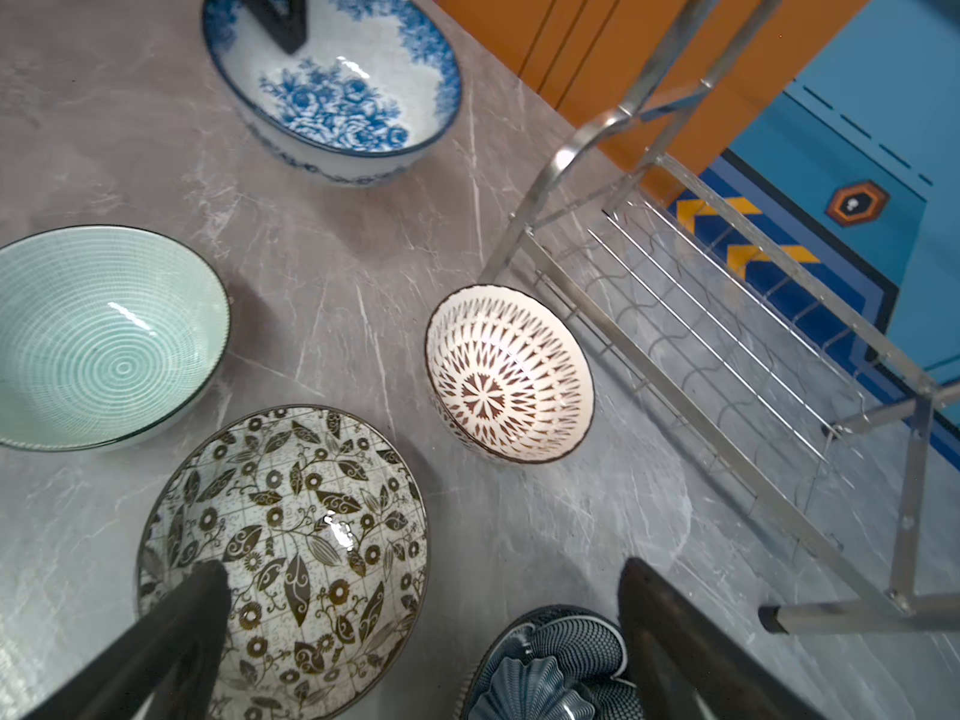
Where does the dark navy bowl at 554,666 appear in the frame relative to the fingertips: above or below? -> Below
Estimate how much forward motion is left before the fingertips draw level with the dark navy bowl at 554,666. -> 0.059 m
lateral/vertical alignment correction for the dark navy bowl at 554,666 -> Right by 0.067 m / down by 0.145 m
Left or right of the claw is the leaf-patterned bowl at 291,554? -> Left
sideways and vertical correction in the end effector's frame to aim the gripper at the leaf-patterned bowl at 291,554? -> Left by 0.072 m / down by 0.098 m
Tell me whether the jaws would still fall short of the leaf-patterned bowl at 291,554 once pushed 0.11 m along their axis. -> No
